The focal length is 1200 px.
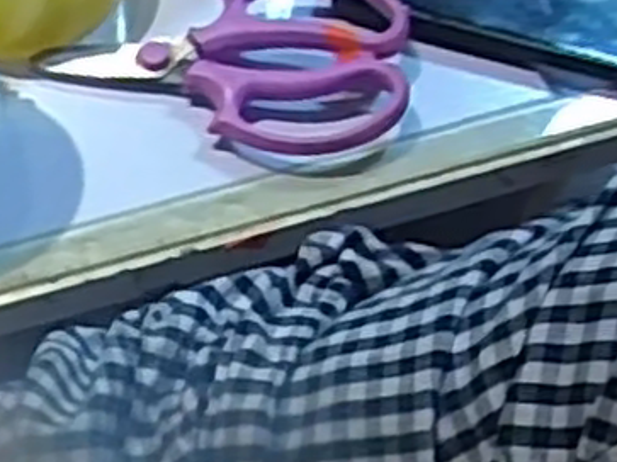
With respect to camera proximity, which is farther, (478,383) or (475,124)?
(475,124)

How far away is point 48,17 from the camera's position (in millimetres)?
528

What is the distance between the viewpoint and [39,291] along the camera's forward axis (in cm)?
47.0

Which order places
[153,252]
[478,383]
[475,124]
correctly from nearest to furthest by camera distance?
[478,383] < [153,252] < [475,124]

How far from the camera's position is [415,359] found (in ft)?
0.873

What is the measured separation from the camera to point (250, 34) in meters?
0.527

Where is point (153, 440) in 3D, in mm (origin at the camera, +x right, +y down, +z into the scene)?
(-36, 49, 276)

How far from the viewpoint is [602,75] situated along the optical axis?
0.549 meters

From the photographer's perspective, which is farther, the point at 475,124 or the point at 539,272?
the point at 475,124

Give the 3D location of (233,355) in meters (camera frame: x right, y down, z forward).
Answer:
(-0.017, 0.029, 0.280)

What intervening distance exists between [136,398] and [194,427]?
0.017m

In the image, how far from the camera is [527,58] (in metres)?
0.551

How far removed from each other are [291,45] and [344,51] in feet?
0.076

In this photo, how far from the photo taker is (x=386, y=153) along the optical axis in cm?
51.8

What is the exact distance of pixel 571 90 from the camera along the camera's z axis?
54.6cm

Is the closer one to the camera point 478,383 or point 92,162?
point 478,383

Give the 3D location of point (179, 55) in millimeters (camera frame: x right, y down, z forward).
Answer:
(-56, -77, 526)

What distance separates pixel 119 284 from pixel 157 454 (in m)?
0.212

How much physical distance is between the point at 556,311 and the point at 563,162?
29.0 cm

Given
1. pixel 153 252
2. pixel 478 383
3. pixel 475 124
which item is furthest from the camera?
pixel 475 124

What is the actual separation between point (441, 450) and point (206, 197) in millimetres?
254

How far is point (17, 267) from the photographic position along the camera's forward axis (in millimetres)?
474

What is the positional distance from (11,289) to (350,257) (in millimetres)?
206
